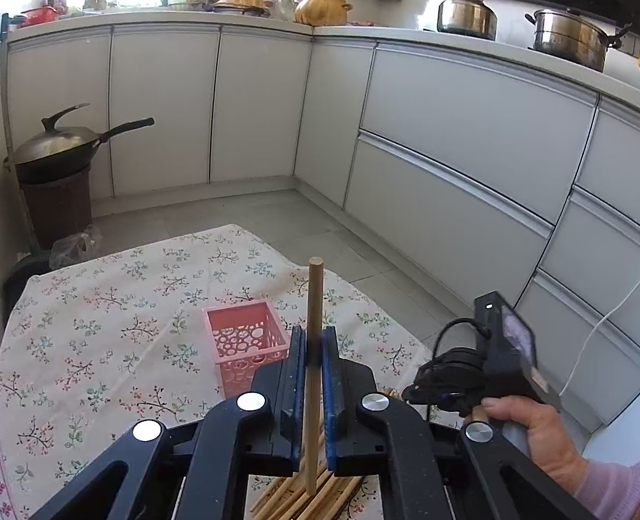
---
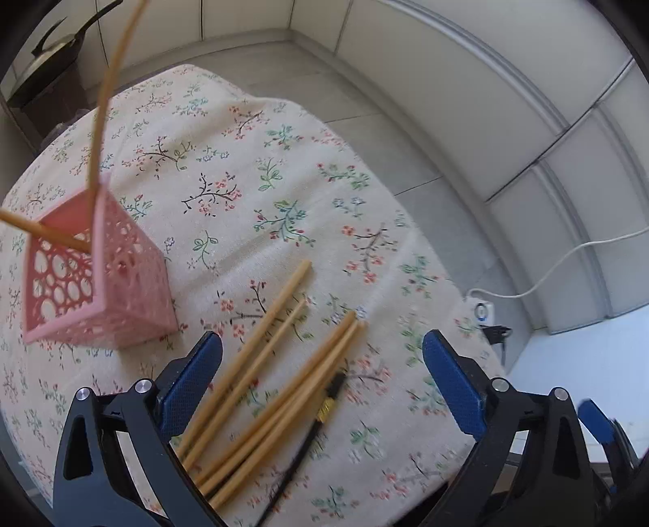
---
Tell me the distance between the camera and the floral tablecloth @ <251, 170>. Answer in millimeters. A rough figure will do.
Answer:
approx. 225 millimetres
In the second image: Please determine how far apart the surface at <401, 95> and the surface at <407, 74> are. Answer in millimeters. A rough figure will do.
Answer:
approx. 77 millimetres
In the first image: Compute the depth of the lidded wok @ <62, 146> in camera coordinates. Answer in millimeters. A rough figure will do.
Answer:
approx. 677 millimetres
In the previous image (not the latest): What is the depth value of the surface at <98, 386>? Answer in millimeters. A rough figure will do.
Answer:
approx. 325 millimetres
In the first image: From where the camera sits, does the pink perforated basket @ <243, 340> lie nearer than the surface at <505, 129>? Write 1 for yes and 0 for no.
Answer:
1
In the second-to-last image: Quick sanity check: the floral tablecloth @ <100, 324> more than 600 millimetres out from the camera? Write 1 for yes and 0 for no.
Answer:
0
